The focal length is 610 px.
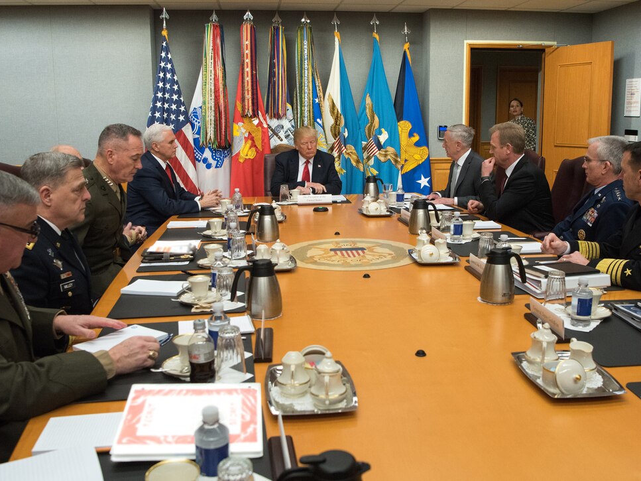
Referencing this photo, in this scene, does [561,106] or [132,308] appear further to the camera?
[561,106]

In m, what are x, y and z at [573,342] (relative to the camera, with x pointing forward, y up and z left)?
(1.52, -0.25, -0.63)

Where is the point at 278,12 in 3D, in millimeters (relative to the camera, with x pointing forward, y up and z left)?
(6813, 2533, 463)

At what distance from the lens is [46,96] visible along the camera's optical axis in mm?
6555

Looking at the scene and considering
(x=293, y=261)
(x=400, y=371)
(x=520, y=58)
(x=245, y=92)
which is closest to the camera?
(x=400, y=371)

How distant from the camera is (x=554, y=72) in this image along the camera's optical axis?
707 centimetres

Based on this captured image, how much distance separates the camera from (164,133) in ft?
14.3

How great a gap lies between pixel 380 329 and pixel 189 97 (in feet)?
18.2

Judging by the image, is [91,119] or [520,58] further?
[520,58]

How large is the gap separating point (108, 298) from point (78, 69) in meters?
4.98

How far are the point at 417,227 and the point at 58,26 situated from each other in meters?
4.96

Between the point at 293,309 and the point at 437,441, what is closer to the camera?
the point at 437,441

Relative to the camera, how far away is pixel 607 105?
6499 mm

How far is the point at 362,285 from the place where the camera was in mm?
2446

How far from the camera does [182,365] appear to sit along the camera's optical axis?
1.59 metres

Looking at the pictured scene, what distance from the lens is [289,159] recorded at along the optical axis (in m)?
5.54

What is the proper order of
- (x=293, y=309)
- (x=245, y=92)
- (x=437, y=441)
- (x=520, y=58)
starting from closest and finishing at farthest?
(x=437, y=441) < (x=293, y=309) < (x=245, y=92) < (x=520, y=58)

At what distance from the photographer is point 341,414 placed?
138cm

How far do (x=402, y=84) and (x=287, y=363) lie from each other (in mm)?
6119

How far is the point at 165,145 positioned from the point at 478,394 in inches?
136

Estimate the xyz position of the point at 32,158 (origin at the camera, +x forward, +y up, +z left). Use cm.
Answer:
(254, 34, 119)

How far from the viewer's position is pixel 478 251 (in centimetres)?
296

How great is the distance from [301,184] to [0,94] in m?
3.54
